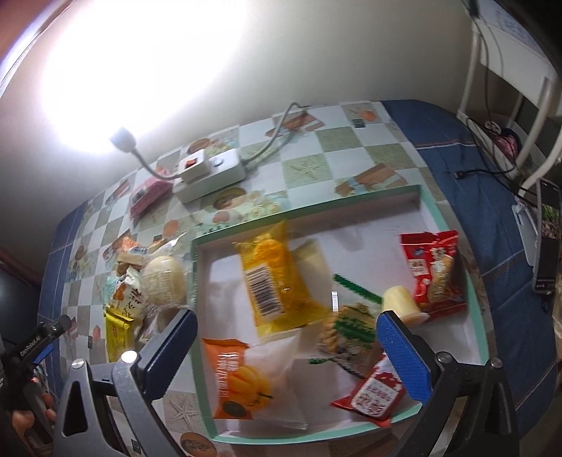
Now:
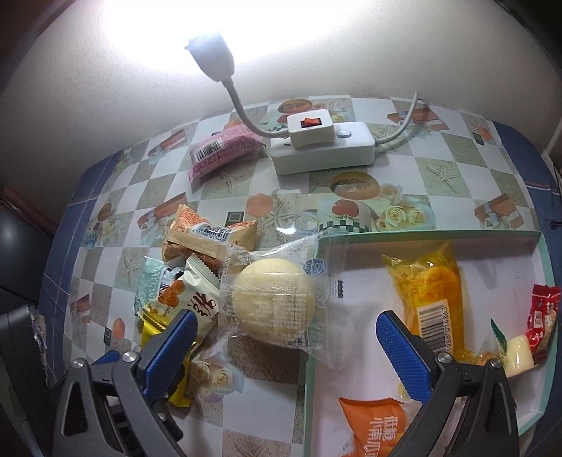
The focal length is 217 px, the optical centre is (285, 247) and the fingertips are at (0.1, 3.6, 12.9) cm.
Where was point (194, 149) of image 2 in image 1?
[131, 196]
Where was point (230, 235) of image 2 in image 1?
[148, 250]
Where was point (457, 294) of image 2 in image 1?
[280, 257]
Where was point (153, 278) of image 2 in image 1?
[111, 287]
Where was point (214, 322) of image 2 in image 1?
[145, 306]
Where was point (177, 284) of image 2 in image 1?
[122, 285]
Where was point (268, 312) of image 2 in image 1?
[156, 284]
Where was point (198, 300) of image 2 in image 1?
[134, 293]
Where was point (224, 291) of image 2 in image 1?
[140, 280]
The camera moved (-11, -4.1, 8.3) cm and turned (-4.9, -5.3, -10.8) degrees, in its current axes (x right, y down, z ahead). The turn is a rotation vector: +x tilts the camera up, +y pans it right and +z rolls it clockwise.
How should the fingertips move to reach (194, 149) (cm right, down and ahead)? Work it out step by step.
In image 1: (131, 196)
Lens distortion: too large to triangulate
Estimated depth ≈ 24.4 cm
Right of the camera ≈ -11.9 cm
Down from the camera ≈ -12.8 cm
From the fingertips = (right, down, depth) − fingertips = (-11.9, -12.8, 24.4) − (0.1, 3.6, 12.9) = (-12.0, -16.4, 11.5) cm
If I closed now, would that point be between the fingertips? no
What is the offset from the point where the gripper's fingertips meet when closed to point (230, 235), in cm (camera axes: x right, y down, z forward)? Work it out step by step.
In image 1: (148, 250)
Lens distortion: too large to triangulate
Estimated depth ≈ 18.5 cm
Right of the camera = (x − centre x) × depth / focal length = (230 − 285) × 18.5 / 217 = -4.7 cm
Down from the camera = (y − centre y) × depth / focal length = (235 − 247) × 18.5 / 217 = -1.0 cm
From the fingertips = (right, down, depth) − fingertips = (-4.7, -1.0, 18.5) − (0.1, 3.6, 12.9) = (-4.8, -4.6, 5.6) cm
If I closed now, would that point be between the fingertips? no
